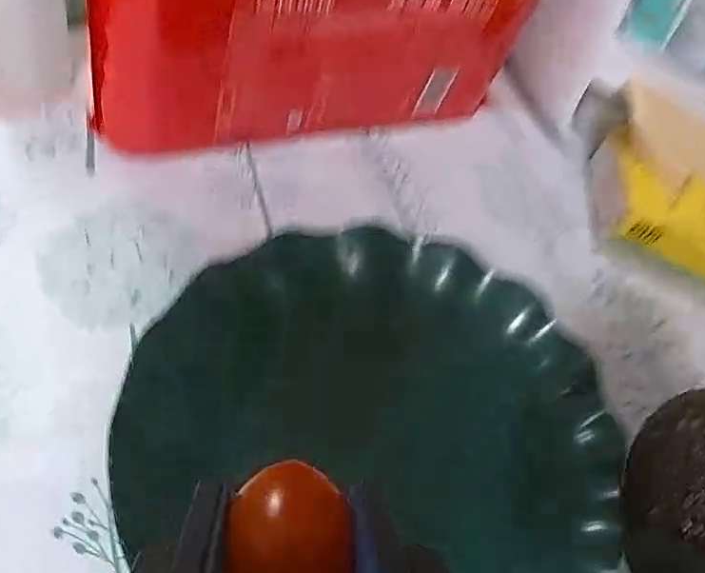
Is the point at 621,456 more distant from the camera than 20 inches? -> no
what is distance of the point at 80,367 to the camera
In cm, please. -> roughly 25.2 centimetres
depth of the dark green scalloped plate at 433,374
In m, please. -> roughly 0.286 metres
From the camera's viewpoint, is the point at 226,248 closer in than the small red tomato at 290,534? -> no
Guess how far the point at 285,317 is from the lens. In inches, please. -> roughly 11.1 inches
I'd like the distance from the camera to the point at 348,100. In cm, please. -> roughly 36.1 centimetres
